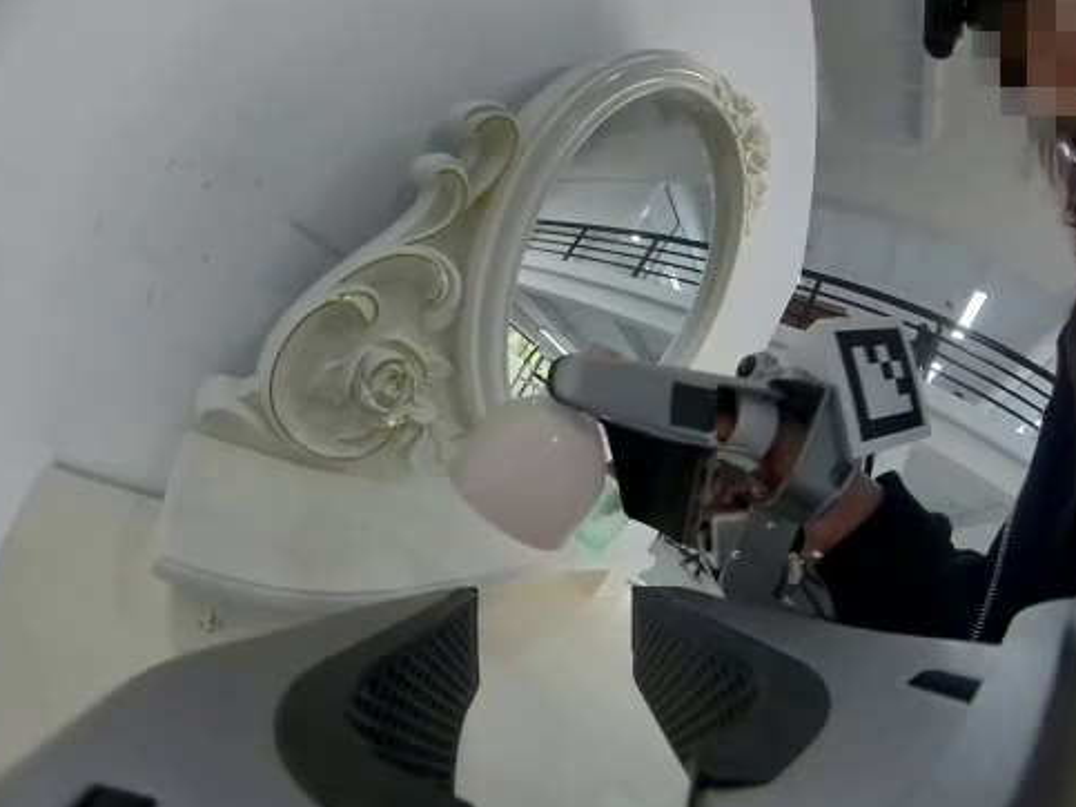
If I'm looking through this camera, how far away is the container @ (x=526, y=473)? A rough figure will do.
6 in, roughly.
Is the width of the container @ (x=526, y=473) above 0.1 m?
No
